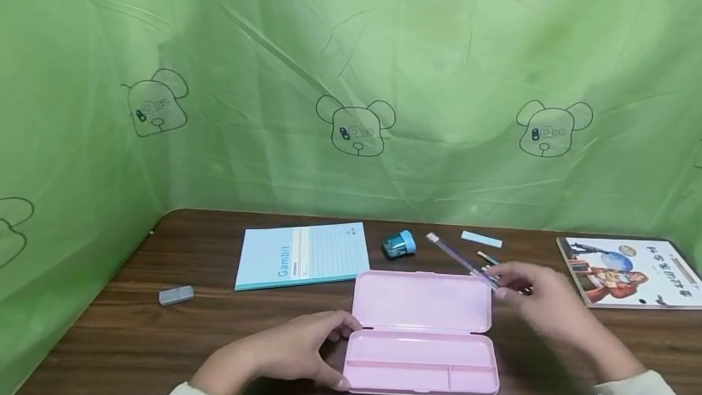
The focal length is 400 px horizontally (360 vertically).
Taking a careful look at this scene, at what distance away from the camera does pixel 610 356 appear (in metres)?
0.376

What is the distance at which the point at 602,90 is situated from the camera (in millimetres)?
555

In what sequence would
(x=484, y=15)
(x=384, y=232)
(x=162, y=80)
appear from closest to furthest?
(x=484, y=15) < (x=162, y=80) < (x=384, y=232)

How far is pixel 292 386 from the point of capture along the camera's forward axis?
0.522m

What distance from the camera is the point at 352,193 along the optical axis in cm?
74.1

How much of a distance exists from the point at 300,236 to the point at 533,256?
0.425m

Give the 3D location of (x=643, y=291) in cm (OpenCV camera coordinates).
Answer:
(48.5, 17.6, 59.7)

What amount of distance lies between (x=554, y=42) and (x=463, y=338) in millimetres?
474

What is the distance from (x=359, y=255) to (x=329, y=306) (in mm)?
117

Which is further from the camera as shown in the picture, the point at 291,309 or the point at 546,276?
the point at 291,309

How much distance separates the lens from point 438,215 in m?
0.759

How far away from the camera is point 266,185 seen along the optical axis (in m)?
0.761

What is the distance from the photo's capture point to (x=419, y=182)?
0.697m

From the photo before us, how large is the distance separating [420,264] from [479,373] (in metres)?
0.220

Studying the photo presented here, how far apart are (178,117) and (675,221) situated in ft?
3.089

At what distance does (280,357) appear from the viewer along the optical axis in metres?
0.444

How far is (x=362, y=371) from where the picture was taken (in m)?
0.520

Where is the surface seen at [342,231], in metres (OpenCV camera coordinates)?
(-0.015, 0.069, 0.758)

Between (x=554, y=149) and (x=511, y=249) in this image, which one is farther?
(x=511, y=249)

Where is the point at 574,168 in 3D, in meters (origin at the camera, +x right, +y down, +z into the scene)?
(0.390, -0.056, 0.648)

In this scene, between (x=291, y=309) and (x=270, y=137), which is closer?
(x=291, y=309)

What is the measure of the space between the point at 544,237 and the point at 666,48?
401 mm

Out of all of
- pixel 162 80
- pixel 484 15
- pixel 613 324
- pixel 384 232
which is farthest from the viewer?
pixel 384 232
